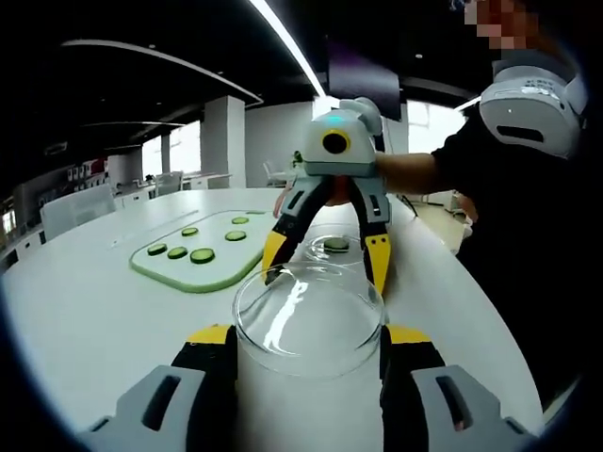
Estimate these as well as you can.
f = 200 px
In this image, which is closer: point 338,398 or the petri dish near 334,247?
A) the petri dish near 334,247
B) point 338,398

B

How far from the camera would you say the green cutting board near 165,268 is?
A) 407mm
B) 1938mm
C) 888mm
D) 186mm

D

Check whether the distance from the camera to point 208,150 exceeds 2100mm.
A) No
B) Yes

B

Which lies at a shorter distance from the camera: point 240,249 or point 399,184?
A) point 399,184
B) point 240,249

B

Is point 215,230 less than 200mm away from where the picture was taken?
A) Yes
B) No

B

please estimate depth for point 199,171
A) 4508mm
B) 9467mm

A

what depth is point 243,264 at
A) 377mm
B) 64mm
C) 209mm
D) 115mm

C

